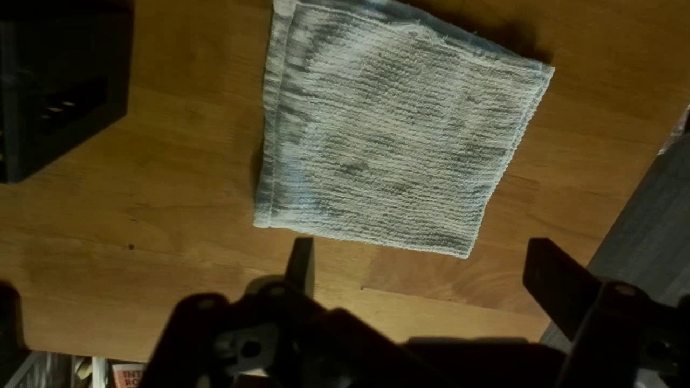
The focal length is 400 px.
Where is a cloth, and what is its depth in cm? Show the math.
Position in the image: (401, 98)
Endpoints: (264, 104), (518, 143)
Size in pixels = √((518 - 264)² + (143 - 104)²) = 257 px
Actual size ≈ 21.8 cm
Depth = focal length × actual size / size in pixels = 400 × 21.8 / 257 = 33.9 cm
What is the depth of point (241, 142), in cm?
33.5
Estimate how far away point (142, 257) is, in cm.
37.9
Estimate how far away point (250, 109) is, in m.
0.32
